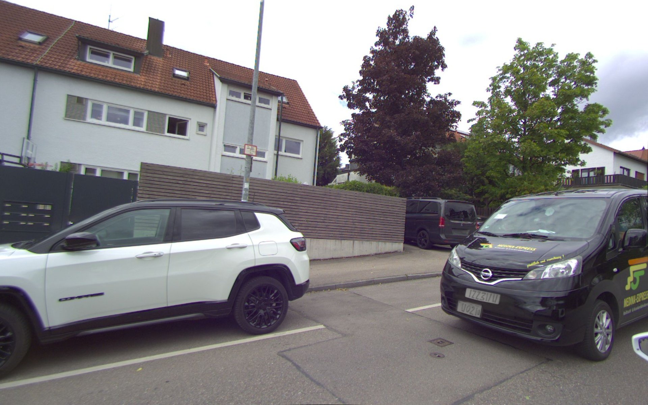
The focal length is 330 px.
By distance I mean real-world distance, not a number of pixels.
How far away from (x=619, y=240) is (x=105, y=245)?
578 centimetres

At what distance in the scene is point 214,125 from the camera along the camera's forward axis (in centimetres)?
1564

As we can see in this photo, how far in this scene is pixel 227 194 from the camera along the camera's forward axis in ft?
28.7

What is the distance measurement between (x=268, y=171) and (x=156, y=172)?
28.5 ft

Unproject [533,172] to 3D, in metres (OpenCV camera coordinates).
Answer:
(10.11, -1.53, 16.26)

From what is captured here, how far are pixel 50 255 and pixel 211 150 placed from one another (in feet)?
44.8

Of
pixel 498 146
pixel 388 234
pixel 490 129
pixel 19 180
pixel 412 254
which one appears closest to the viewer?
pixel 19 180

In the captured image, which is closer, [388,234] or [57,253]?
[57,253]

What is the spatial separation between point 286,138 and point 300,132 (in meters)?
2.27

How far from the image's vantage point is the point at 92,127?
47.3 feet

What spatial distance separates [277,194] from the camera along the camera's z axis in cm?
946

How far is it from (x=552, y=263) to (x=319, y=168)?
2681 cm

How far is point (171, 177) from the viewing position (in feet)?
26.5

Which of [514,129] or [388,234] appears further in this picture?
[514,129]

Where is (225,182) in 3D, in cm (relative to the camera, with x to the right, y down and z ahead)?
(-265, -56, 871)

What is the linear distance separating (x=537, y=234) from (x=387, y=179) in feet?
51.7

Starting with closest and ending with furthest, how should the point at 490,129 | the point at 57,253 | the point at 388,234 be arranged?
1. the point at 57,253
2. the point at 388,234
3. the point at 490,129

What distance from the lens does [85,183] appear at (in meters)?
7.23

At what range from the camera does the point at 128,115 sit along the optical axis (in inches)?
592

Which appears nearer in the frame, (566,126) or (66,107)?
(66,107)

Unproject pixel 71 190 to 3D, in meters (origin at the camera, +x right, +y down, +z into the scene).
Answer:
(-5.43, -0.29, 7.08)

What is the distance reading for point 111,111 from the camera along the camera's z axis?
17.5m

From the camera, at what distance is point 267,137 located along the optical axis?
650 inches
